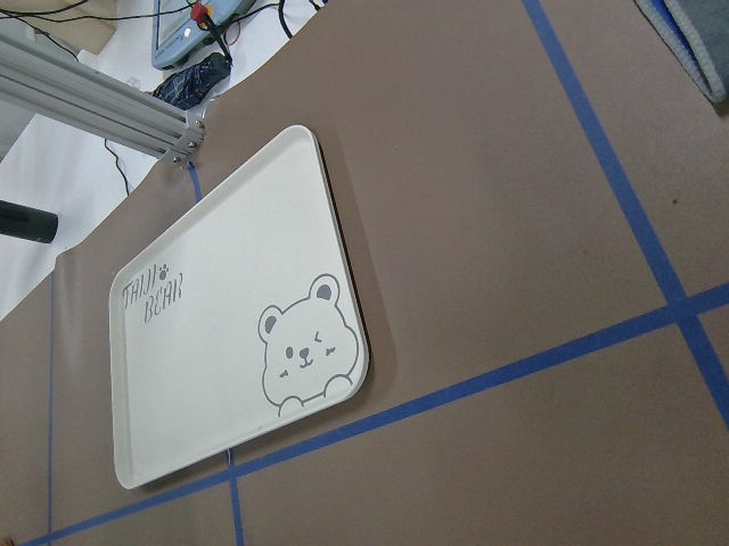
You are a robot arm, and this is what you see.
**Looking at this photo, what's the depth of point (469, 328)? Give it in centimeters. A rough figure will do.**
36 centimeters

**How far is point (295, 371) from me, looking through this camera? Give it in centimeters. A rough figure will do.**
45 centimeters

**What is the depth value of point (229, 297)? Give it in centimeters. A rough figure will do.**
53 centimeters

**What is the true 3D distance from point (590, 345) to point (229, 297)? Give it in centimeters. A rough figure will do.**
35 centimeters

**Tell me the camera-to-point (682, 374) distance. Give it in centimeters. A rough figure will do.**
27 centimeters

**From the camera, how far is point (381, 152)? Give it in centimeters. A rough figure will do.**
44 centimeters

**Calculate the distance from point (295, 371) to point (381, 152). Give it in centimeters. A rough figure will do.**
20 centimeters

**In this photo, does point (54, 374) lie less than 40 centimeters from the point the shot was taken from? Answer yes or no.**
no

